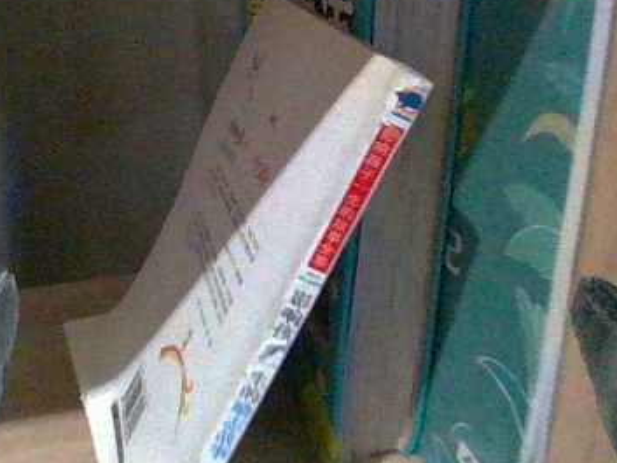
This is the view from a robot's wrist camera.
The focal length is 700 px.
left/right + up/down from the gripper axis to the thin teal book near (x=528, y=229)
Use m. Go 0.086 meters to the right and 0.063 meters down.
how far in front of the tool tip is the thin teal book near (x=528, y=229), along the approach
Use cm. Around 10.1 centimeters to go.
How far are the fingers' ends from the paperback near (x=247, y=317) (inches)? Approximately 5.1 inches.
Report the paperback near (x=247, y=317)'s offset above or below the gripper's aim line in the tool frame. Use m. The up/down move of the end effector in its own frame that lines it up with the paperback near (x=247, y=317) is 0.091 meters down.
